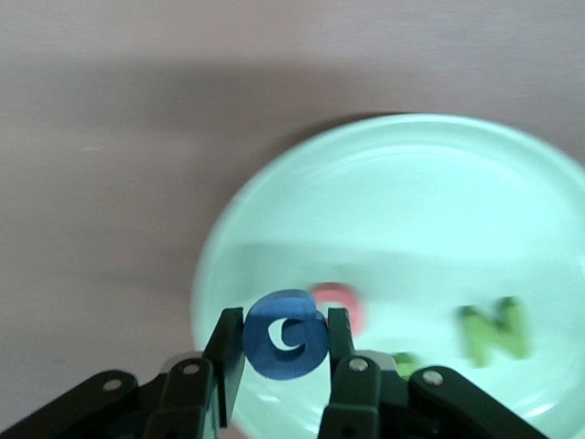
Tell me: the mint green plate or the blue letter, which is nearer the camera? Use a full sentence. Depth-wise, of the mint green plate and the blue letter, the nearer is the blue letter.
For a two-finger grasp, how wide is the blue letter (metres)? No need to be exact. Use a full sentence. The physical width of the blue letter comes out to 0.03 metres.
